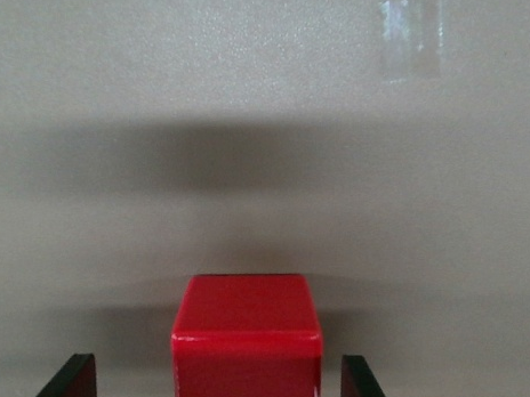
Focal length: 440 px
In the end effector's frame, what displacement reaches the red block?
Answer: Right by 1.0 cm; up by 2.0 cm; back by 1.8 cm.
